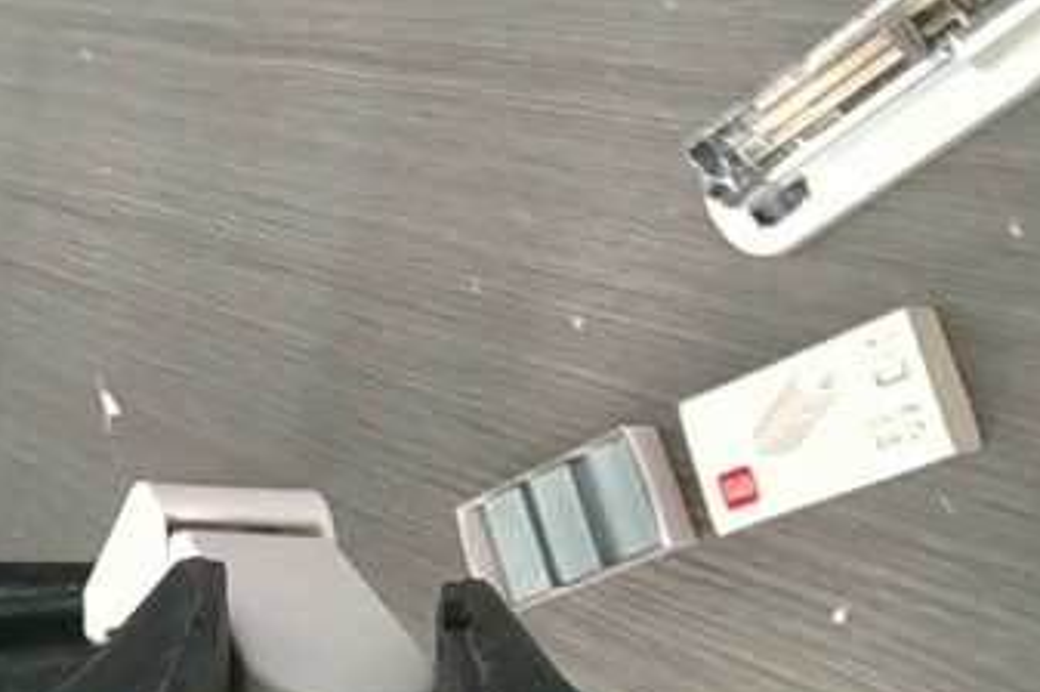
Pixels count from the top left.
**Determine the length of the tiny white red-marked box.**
6 cm

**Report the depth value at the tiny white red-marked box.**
27 cm

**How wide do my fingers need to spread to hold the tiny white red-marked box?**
3 cm

